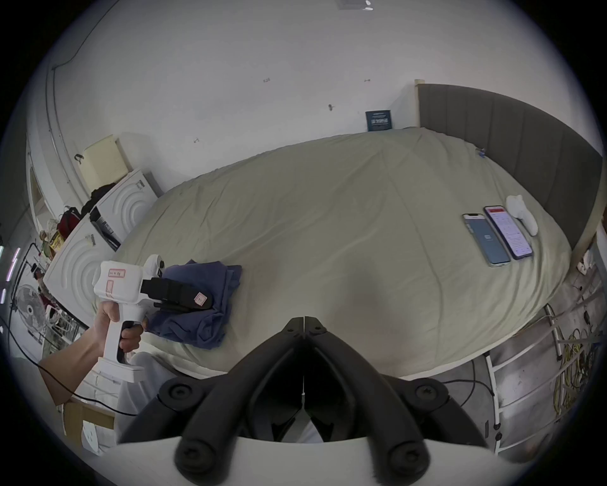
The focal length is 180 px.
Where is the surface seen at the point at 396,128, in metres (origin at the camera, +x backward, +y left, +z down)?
(-0.967, -0.638, -0.787)

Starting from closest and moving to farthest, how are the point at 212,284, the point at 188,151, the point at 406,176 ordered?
the point at 212,284
the point at 406,176
the point at 188,151

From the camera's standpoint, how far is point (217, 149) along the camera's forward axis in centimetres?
110.5

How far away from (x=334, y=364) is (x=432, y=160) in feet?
2.253

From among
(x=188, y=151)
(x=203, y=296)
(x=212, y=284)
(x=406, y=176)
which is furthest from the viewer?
(x=188, y=151)

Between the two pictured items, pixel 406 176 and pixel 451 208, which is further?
pixel 406 176

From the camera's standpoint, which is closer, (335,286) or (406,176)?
(335,286)

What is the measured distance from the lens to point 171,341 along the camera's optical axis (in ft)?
0.898

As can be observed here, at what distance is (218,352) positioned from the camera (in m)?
0.247

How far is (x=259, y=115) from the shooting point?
958 millimetres

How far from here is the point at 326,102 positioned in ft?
2.947

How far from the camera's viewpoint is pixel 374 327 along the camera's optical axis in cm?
22.1

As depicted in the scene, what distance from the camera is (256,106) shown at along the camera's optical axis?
0.910 metres

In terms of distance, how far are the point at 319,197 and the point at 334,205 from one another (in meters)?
0.056

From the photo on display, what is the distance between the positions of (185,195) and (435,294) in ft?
3.769

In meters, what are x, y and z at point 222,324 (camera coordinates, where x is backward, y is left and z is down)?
(-0.273, 0.143, 0.142)

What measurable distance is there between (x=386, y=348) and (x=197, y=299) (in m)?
0.298

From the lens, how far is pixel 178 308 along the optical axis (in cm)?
23.7

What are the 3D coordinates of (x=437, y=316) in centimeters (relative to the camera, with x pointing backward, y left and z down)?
(-19.8, -19.4, 10.7)

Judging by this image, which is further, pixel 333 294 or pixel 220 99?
pixel 220 99

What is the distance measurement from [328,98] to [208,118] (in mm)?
822

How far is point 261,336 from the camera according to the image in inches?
9.88

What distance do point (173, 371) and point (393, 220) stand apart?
1.978 feet
